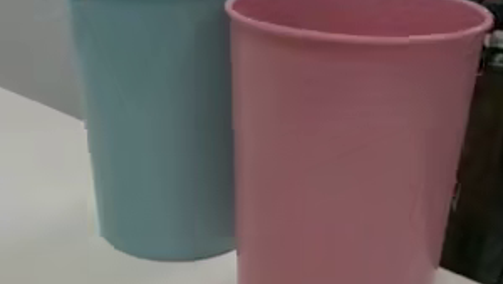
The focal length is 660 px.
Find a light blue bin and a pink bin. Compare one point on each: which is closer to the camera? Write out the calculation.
Light blue bin: pixel (156, 81), depth ≈ 47.7 cm
Pink bin: pixel (349, 133), depth ≈ 37.1 cm
Depths: 37.1 < 47.7
Closer: pink bin
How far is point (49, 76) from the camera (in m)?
1.708
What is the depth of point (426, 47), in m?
0.344
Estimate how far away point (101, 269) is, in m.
0.545
